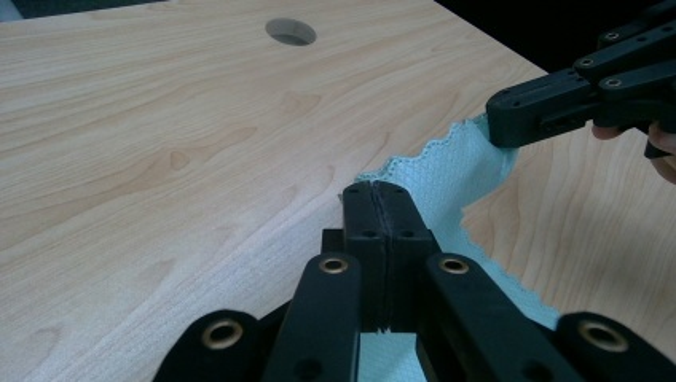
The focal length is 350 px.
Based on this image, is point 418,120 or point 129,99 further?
point 418,120

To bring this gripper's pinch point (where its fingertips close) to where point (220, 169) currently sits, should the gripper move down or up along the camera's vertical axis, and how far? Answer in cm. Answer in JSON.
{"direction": "up", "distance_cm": 2.1}

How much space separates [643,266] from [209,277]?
302mm

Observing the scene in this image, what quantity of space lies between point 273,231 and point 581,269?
0.693 ft

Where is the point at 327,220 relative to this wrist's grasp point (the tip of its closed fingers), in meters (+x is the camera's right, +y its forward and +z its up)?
(-0.016, 0.101, -0.010)

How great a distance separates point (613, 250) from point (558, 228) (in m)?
0.044

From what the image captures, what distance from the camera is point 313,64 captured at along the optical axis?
12.37 inches

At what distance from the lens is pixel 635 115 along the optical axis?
141 millimetres

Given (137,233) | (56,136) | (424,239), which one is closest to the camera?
(424,239)

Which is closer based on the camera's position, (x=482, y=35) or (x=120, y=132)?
(x=120, y=132)

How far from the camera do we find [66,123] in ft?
0.693

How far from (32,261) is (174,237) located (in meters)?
0.061

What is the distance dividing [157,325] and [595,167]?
1.214 ft

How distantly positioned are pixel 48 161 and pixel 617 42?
29.9cm

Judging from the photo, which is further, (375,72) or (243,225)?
(375,72)

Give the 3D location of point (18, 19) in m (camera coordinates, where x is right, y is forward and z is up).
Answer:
(-0.243, 0.262, 0.131)

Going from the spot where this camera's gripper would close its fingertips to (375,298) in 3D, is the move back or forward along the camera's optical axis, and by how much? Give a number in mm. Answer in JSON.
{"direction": "back", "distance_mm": 34}

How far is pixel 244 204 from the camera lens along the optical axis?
0.678 feet

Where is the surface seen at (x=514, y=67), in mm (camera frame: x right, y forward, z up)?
(209, 409, 147)

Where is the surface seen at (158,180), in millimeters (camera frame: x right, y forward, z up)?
(-105, 202, 6)

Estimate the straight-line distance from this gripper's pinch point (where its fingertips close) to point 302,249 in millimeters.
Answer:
93

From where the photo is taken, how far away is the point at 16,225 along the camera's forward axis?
0.168 metres

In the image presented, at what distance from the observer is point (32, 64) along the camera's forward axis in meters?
0.234

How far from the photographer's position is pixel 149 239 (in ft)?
0.590

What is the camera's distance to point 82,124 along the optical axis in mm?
214

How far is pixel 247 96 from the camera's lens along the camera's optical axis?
0.266 meters

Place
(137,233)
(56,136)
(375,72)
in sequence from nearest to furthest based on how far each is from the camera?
(137,233), (56,136), (375,72)
